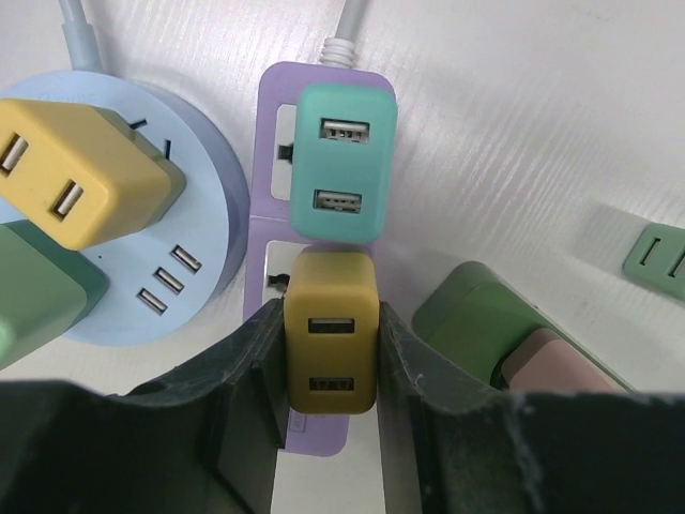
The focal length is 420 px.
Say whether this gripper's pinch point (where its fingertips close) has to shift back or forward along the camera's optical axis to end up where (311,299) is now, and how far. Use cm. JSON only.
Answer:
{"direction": "back", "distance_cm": 3.3}

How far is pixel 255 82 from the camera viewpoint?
173 mm

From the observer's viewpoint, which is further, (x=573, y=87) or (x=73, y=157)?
(x=573, y=87)

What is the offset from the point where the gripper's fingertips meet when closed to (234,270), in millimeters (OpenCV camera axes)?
(-45, -12, 37)

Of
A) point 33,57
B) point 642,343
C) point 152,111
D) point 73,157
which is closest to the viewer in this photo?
point 73,157

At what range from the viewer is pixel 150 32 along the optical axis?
0.557 ft

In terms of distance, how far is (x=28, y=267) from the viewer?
0.142 m

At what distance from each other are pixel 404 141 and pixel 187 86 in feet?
0.308

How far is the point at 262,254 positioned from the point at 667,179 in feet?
0.563

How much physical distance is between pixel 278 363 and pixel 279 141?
0.075 meters

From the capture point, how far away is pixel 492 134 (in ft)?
0.572

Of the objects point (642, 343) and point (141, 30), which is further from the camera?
point (642, 343)

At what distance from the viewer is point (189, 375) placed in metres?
0.080

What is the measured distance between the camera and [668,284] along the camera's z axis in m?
0.159

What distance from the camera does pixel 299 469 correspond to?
0.224 m

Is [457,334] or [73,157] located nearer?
[73,157]

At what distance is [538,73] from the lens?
0.167 metres

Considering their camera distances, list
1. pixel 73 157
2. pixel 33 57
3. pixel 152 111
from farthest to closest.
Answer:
pixel 33 57 → pixel 152 111 → pixel 73 157

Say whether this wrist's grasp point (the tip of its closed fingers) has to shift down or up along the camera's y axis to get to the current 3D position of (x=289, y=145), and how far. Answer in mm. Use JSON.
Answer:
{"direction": "up", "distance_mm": 56}

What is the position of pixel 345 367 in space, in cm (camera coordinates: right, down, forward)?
(-0.1, 3.1, 12.1)

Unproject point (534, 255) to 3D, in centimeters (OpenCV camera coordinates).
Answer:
(8.4, -0.3, 18.7)

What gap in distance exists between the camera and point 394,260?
0.625 feet

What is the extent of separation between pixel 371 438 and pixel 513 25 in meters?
0.199

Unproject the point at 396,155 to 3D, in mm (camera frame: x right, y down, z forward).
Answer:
(21, -45, 179)

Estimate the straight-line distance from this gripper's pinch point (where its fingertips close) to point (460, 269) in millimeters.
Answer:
68

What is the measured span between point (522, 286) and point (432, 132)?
8.1 centimetres

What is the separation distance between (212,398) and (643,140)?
0.633 feet
